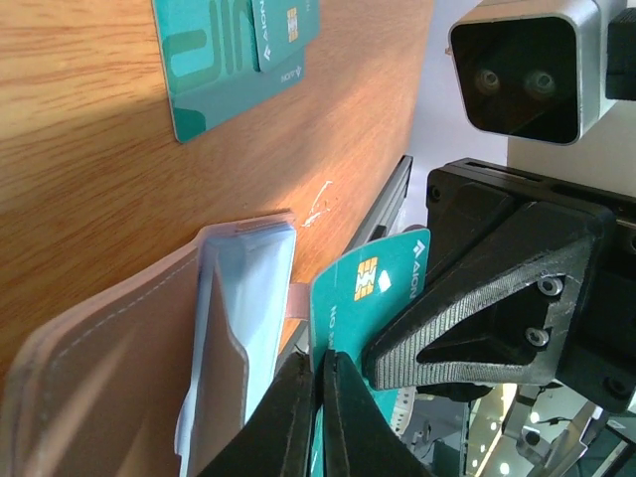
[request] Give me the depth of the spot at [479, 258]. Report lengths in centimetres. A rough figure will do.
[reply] 12 cm
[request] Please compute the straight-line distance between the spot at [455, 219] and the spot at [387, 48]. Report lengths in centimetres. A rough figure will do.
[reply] 21 cm
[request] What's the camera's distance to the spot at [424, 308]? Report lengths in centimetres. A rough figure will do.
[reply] 11 cm
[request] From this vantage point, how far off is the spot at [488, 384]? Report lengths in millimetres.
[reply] 133 mm
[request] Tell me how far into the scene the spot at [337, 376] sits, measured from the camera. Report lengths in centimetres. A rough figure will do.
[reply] 8 cm
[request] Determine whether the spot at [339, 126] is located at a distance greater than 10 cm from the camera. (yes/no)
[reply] yes
